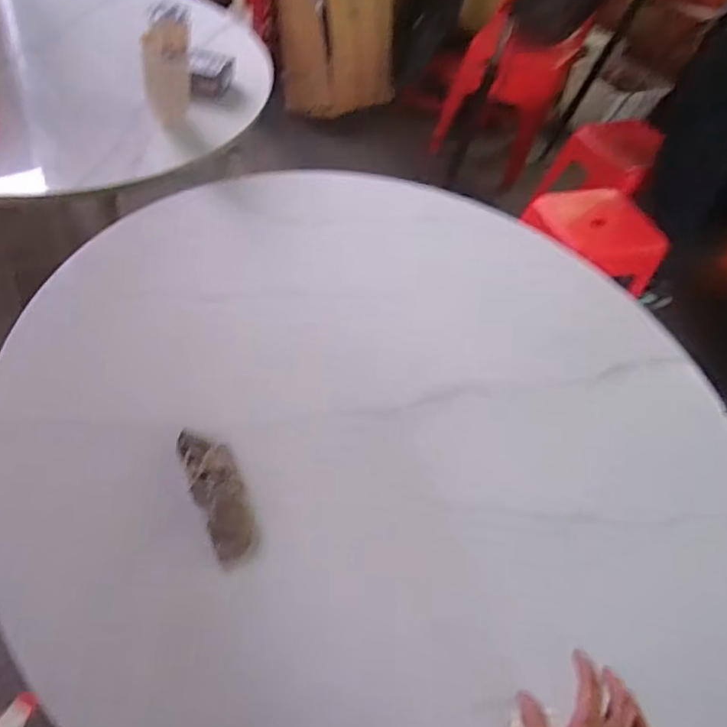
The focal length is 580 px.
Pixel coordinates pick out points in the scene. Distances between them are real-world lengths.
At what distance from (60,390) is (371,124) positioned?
2.22 metres

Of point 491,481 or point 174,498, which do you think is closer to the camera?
point 174,498

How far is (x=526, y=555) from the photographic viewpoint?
0.88 meters

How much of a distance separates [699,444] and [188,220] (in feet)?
2.90

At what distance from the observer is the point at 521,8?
1835 mm

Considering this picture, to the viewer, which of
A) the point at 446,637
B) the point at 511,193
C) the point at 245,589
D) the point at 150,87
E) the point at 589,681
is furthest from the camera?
the point at 511,193

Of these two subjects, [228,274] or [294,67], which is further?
[294,67]

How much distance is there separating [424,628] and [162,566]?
0.35 meters

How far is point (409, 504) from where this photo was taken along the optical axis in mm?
888

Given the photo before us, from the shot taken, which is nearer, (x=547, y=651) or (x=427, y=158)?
(x=547, y=651)

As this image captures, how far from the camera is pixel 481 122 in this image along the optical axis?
215.7 centimetres

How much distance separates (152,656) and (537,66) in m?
2.10

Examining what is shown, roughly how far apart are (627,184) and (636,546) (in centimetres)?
145.2

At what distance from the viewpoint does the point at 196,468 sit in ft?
2.50

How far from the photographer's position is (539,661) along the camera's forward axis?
796 millimetres

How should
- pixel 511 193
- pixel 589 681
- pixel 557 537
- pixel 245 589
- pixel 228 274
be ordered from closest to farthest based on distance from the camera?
pixel 589 681 → pixel 245 589 → pixel 557 537 → pixel 228 274 → pixel 511 193

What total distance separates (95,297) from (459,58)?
86.47 inches

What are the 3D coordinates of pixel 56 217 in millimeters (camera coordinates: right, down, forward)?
(-1136, -539, 1955)

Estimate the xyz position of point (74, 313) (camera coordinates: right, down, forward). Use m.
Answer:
(-0.463, -0.081, 0.858)

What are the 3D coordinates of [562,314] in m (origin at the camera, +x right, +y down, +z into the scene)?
(0.306, -0.083, 1.006)

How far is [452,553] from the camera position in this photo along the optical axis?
0.87 meters

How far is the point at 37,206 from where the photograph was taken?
1.90 meters

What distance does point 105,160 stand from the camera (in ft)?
6.28
